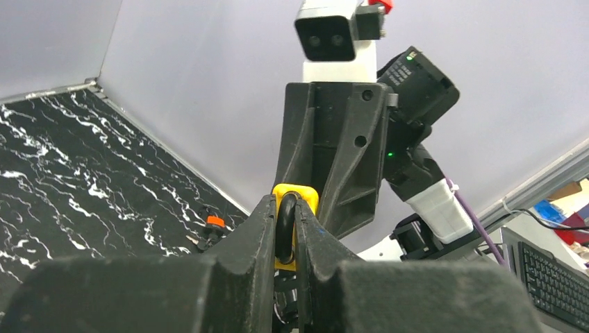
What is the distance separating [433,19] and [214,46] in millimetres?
483

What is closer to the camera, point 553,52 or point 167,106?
point 553,52

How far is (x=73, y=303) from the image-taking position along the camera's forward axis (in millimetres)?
30

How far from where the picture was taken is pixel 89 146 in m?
0.696

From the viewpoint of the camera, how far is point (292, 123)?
0.221 meters

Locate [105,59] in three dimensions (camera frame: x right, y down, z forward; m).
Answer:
(-0.529, -0.317, 0.854)

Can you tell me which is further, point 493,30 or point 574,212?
point 574,212

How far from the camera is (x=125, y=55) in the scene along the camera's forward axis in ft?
2.702

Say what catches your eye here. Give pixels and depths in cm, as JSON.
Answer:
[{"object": "dark shackle", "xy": [285, 229], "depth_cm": 12.9}]

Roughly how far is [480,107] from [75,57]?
0.970 m

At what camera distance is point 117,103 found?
0.875 metres

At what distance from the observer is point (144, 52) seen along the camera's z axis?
31.43 inches

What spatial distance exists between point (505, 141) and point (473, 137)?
2.50 inches

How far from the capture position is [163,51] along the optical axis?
2.555 ft

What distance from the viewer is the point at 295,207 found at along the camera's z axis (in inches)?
5.25

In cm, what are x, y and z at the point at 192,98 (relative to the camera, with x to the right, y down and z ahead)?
(-25.8, -19.1, 80.3)

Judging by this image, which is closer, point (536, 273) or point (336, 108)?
point (336, 108)

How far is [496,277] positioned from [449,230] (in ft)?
1.479
